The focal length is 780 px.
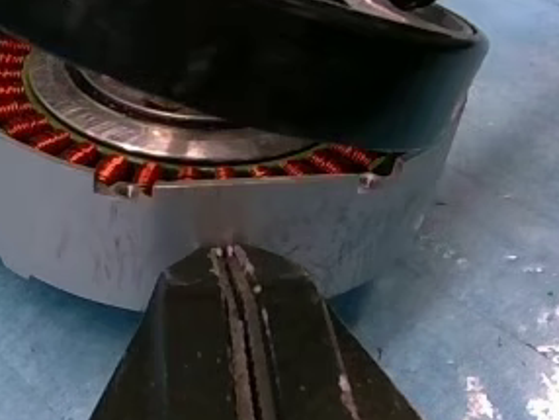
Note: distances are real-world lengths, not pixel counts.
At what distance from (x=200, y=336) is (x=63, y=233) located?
35mm

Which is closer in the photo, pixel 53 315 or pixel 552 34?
pixel 53 315

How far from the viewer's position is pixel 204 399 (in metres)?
0.068

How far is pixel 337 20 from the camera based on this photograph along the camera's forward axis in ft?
0.274

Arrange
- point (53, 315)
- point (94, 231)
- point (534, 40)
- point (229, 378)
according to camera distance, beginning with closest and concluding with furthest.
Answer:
point (229, 378), point (94, 231), point (53, 315), point (534, 40)

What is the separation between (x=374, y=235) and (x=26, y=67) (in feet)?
0.190

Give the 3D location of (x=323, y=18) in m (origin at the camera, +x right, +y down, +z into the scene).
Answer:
(0.005, -0.020, 0.083)

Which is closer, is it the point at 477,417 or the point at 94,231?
the point at 94,231

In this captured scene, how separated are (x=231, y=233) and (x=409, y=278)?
0.180ft

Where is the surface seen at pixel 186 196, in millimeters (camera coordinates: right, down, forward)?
(-12, -2, 97)

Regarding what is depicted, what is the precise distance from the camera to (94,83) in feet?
0.360

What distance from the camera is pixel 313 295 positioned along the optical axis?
3.29 inches

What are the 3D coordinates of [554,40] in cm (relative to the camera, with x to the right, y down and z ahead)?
(8.0, -5.1, 24.0)

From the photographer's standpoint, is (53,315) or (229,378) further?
(53,315)

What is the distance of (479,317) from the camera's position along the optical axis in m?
0.142

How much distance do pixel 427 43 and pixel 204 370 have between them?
0.046 meters

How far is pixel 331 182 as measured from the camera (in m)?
0.103

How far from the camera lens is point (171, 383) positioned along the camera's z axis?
0.225ft

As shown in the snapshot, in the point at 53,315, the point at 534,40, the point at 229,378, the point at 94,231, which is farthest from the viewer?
the point at 534,40

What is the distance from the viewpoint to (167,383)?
0.068m

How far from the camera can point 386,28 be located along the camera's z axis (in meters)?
0.087

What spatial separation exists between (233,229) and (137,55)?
28 mm

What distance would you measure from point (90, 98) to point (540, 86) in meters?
0.146
